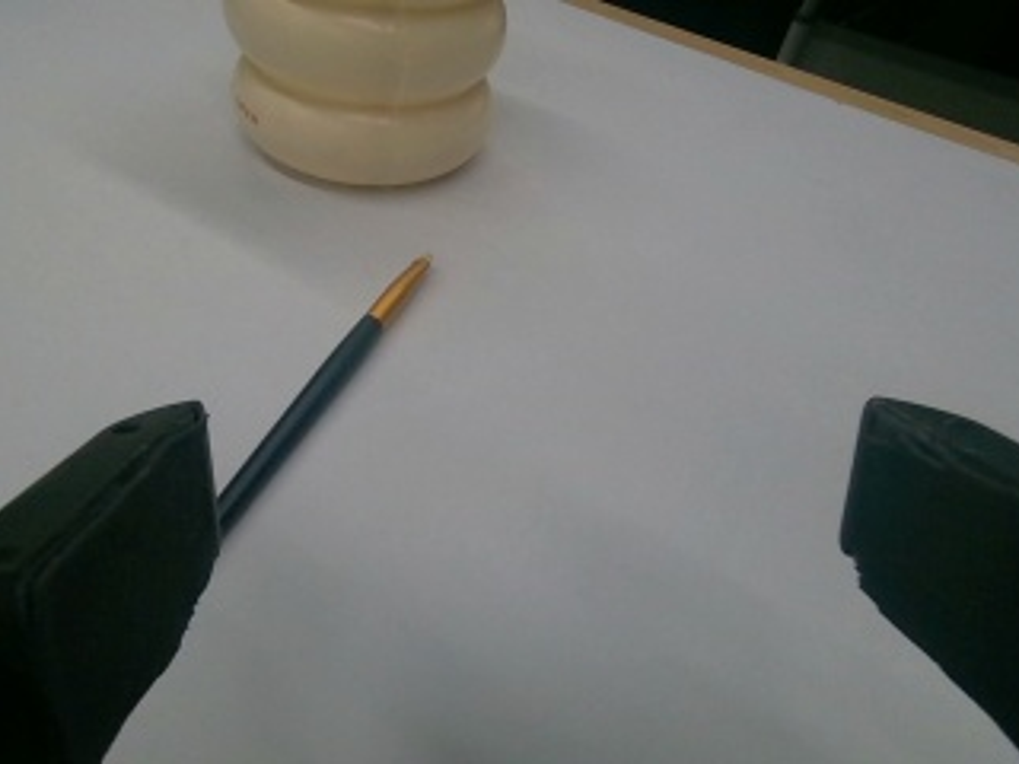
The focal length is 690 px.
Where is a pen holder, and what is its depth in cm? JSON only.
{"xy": [361, 93], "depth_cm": 23.5}
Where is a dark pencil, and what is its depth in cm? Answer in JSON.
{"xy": [339, 367], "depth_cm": 19.4}
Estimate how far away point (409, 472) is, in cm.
17.8
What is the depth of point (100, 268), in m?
0.215
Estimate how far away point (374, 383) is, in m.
0.198
